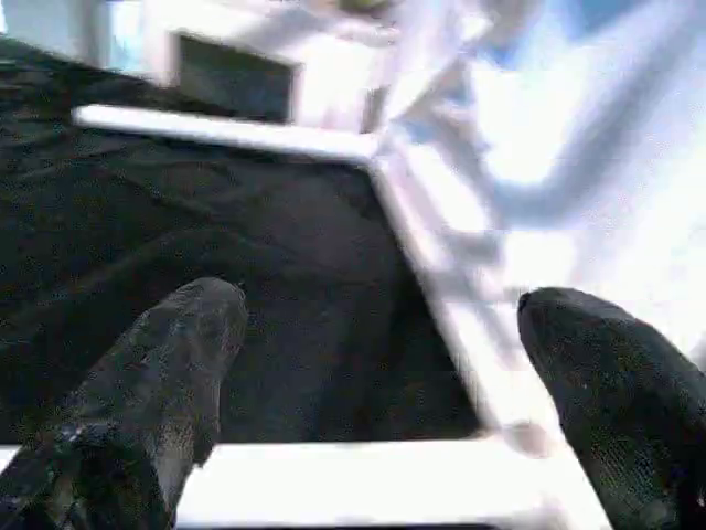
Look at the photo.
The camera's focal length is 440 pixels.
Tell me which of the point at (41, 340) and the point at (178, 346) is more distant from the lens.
the point at (41, 340)
